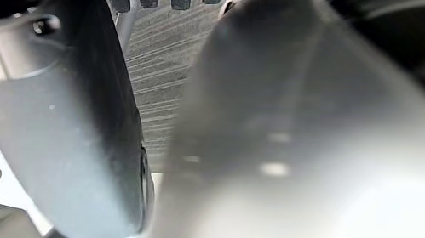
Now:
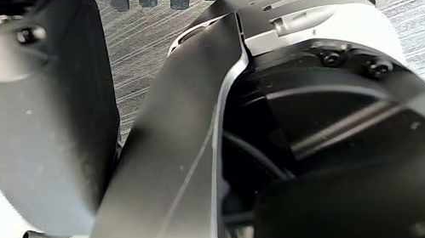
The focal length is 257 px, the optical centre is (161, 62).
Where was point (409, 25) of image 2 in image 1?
out of view
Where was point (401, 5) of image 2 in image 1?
out of view
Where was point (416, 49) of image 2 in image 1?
out of view
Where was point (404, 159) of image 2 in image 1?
on the gripper
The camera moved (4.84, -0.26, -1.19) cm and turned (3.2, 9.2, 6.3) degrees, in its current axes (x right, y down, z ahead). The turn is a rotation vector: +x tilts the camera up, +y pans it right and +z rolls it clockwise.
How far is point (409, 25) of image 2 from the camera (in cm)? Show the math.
Same point in image 1: out of view, so can't triangulate
Estimated depth ≈ 57.2 cm
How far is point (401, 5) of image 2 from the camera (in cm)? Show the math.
Same point in image 1: out of view, so can't triangulate
Estimated depth ≈ 56.3 cm
